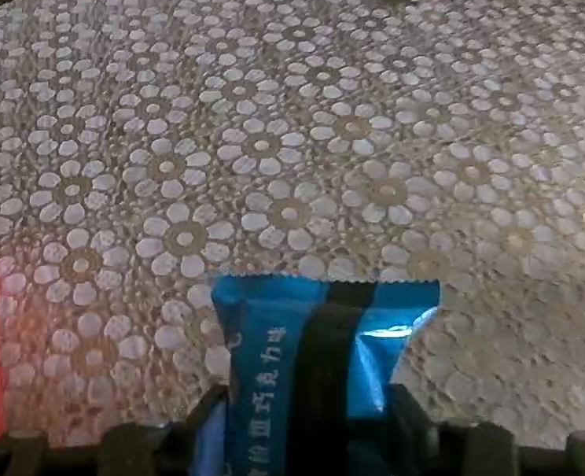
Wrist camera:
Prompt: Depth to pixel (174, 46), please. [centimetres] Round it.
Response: Pixel (174, 46) sits about 35cm away.

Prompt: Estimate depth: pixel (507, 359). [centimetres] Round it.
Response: Pixel (507, 359) sits about 23cm away.

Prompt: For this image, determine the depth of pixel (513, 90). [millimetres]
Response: Estimated at 335mm.

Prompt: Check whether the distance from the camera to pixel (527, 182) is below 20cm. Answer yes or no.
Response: no

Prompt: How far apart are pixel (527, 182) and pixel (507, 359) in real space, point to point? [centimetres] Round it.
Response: It comes to 11cm.

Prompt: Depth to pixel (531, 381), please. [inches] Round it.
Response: Roughly 9in from the viewpoint.

